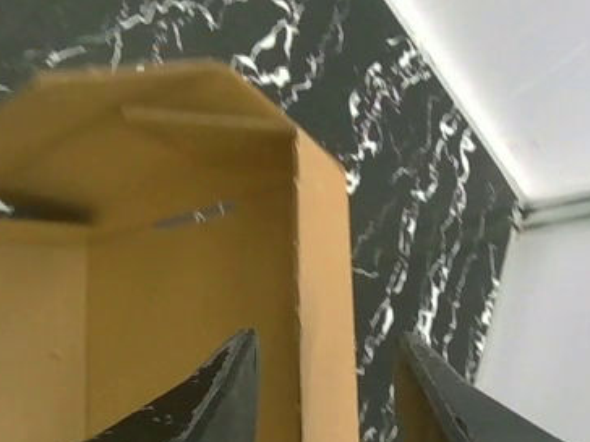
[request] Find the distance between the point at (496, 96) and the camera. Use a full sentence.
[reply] In this image, the depth of the point at (496, 96) is roughly 72.5 cm.
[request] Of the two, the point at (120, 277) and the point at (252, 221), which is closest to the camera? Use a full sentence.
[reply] Weighing the point at (120, 277) against the point at (252, 221) for camera distance, the nearer is the point at (252, 221).
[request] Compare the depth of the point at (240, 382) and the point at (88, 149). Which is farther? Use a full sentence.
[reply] Out of the point at (240, 382) and the point at (88, 149), the one further from the camera is the point at (88, 149).
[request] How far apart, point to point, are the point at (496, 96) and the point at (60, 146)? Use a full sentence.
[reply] The point at (496, 96) and the point at (60, 146) are 60.2 cm apart.
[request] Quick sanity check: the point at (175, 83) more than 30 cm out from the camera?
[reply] no
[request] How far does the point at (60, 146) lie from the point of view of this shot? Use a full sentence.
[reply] The point at (60, 146) is at a depth of 22.4 cm.
